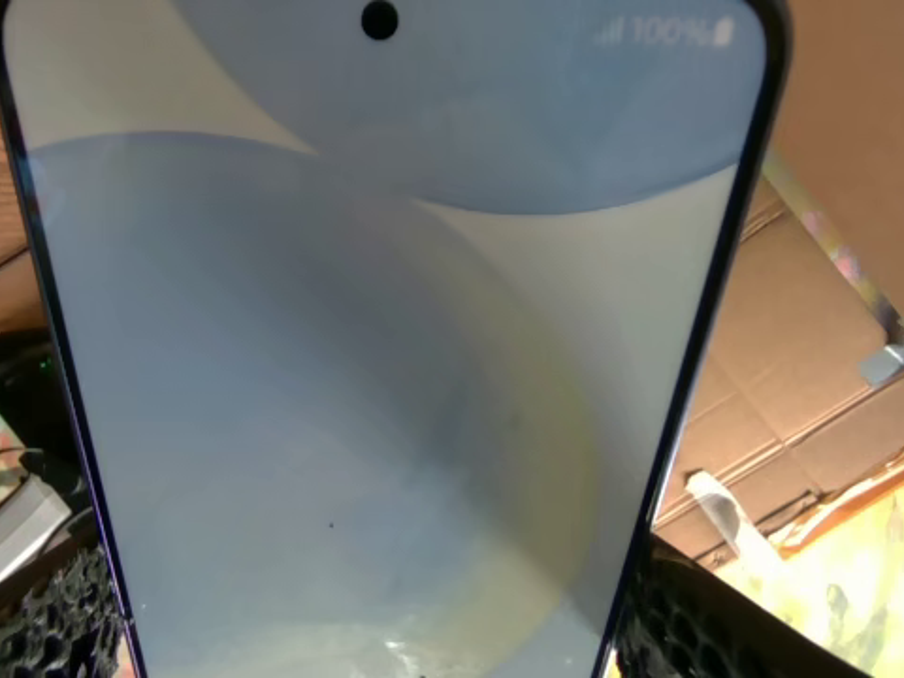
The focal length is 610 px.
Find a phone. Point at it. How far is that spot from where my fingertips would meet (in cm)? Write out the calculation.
Where the fingertips would meet: at (374, 556), depth ≈ 9.5 cm
Phone: at (385, 204), depth ≈ 6.8 cm
Forward = object depth - fingertip depth = 6.8 - 9.5 = -2.7 cm
Right of the fingertips ≈ 0.1 cm
Down from the fingertips ≈ -4.9 cm
Distance = √(forward² + right² + down²) = √((-2.7)² + 0.1² + (-4.9)²) = 5.6 cm
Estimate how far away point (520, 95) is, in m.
0.06
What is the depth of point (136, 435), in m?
0.08
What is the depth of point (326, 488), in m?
0.09
